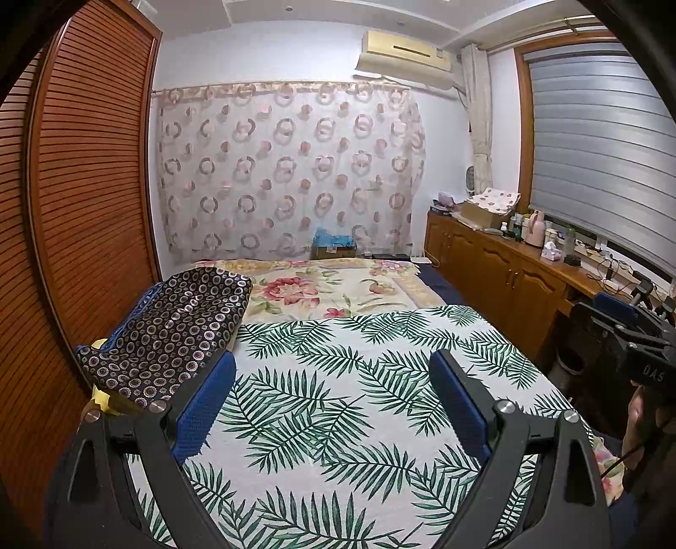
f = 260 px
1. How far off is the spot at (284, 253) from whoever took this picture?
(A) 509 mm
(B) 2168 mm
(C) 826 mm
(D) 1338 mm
(B) 2168 mm
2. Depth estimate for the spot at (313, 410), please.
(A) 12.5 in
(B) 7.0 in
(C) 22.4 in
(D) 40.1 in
(A) 12.5 in
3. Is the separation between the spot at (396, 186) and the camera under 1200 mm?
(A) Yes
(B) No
(B) No
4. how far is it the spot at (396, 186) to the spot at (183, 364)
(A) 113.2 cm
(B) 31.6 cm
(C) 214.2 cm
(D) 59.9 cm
(C) 214.2 cm
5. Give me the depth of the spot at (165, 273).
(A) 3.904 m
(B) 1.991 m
(B) 1.991 m
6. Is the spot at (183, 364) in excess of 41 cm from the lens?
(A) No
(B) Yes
(A) No
